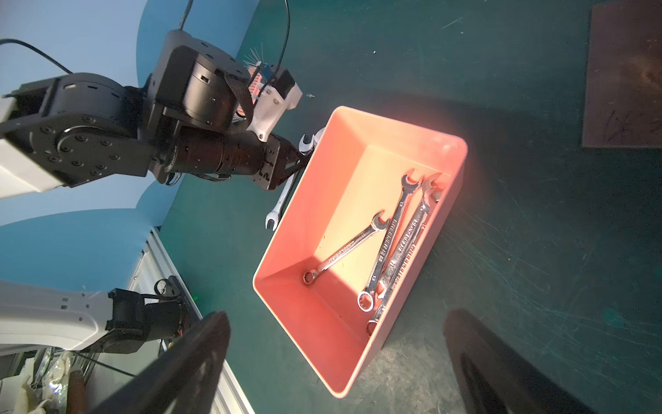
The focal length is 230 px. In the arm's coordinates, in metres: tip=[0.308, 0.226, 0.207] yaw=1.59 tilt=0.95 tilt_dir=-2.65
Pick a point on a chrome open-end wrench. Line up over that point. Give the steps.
Chrome open-end wrench: pixel (408, 242)
Where the gripper would land: (427, 308)
Error right in the picture ≈ -0.011 m
Error up in the picture ≈ 0.066 m
Picture right, in the arm's axes = (cos(yaw), sin(yaw)) = (cos(1.59), sin(1.59)) = (-0.019, 1.000)
Picture up, in the arm's axes = (-sin(yaw), cos(yaw)) = (-1.000, -0.019)
Move = error right · picture right + error up · picture up = -0.011 · (-0.019, 1.000) + 0.066 · (-1.000, -0.019) = (-0.066, -0.012) m
New position = tip + move = (0.308, 0.226) + (-0.066, -0.012) = (0.242, 0.214) m
Length of the move = √((-0.066)² + (-0.012)²) = 0.067 m
Already lined up (within 0.02 m)? 0.067 ≥ 0.02, so no
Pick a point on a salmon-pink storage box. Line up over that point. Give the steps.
Salmon-pink storage box: pixel (369, 148)
Where the gripper would land: (427, 308)
Error right in the picture ≈ -0.052 m
Error up in the picture ≈ 0.196 m
Picture right, in the arm's axes = (cos(yaw), sin(yaw)) = (cos(1.59), sin(1.59)) = (-0.019, 1.000)
Picture up, in the arm's axes = (-sin(yaw), cos(yaw)) = (-1.000, -0.019)
Move = error right · picture right + error up · picture up = -0.052 · (-0.019, 1.000) + 0.196 · (-1.000, -0.019) = (-0.195, -0.056) m
New position = tip + move = (0.308, 0.226) + (-0.195, -0.056) = (0.113, 0.170) m
Length of the move = √((-0.195)² + (-0.056)²) = 0.203 m
Already lined up (within 0.02 m)? 0.203 ≥ 0.02, so no
